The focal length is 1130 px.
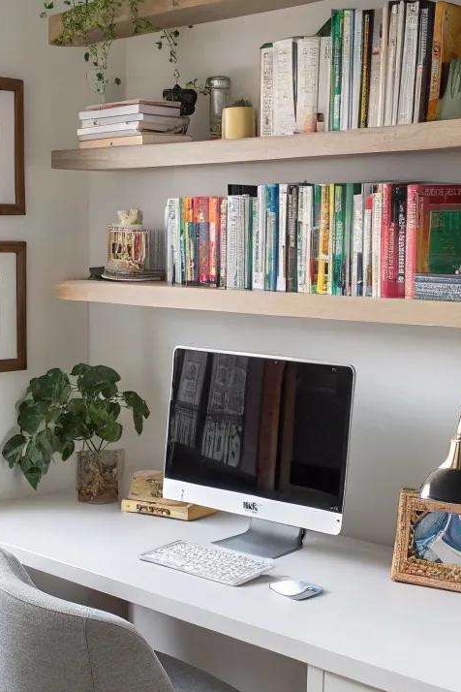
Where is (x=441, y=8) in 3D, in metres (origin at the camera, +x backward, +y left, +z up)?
(-2.20, -0.40, 0.64)

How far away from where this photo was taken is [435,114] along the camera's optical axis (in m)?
2.24

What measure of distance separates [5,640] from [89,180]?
5.30 ft

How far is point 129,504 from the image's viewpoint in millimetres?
2864

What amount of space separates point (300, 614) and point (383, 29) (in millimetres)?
1157

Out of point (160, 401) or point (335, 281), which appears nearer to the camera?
point (335, 281)

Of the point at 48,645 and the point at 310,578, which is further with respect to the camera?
the point at 310,578

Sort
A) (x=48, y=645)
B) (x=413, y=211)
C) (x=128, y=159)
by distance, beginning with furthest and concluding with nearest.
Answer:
1. (x=128, y=159)
2. (x=413, y=211)
3. (x=48, y=645)

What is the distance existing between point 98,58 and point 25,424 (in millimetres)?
1052

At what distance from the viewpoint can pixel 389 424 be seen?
8.53 feet

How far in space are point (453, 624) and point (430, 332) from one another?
2.30ft

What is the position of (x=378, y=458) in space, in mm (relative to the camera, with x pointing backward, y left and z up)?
(-2628, -338, -260)

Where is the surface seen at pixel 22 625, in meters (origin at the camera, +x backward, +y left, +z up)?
(-1.94, 0.36, -0.49)

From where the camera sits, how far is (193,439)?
2678mm

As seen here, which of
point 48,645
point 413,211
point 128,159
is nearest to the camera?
point 48,645

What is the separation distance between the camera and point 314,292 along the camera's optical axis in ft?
8.12

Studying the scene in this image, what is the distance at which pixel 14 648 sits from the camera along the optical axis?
6.49 ft

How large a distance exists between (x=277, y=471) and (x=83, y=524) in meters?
0.56

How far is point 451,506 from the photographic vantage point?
2277 mm

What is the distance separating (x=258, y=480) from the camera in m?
2.54

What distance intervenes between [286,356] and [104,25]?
96 centimetres

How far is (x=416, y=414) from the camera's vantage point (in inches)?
101

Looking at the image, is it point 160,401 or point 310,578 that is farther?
point 160,401
